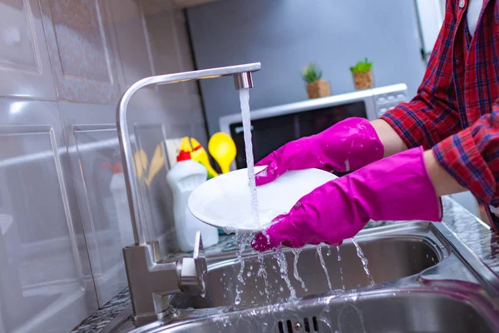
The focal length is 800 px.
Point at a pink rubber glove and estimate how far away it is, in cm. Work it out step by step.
Location: (358, 204)
Edges: (251, 244), (429, 179)
Size in the image = √((429 - 251)² + (244 - 179)²) = 189 px
Actual size ≈ 22.4 cm
Distance = focal length · actual size / size in the image = 800 · 22.4 / 189 = 94.8 cm
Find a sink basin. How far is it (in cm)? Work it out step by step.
Location: (313, 275)
Edges: (170, 300), (440, 245)
Size in the image = √((440 - 170)² + (300 - 245)²) = 276 px
Actual size ≈ 43.7 cm
Distance = focal length · actual size / size in the image = 800 · 43.7 / 276 = 126.7 cm
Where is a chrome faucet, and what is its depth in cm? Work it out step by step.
Location: (146, 252)
Edges: (144, 322), (181, 72)
Size in the image = √((181 - 144)² + (322 - 72)²) = 253 px
Actual size ≈ 31.3 cm
Distance = focal length · actual size / size in the image = 800 · 31.3 / 253 = 99.0 cm
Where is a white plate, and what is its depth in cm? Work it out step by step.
Location: (237, 200)
Edges: (190, 211), (335, 178)
Size in the image = √((335 - 190)² + (211 - 178)²) = 149 px
Actual size ≈ 20.8 cm
Distance = focal length · actual size / size in the image = 800 · 20.8 / 149 = 111.7 cm
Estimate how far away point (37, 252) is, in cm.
100.1
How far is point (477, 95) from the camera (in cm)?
107.0
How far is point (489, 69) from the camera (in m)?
1.055
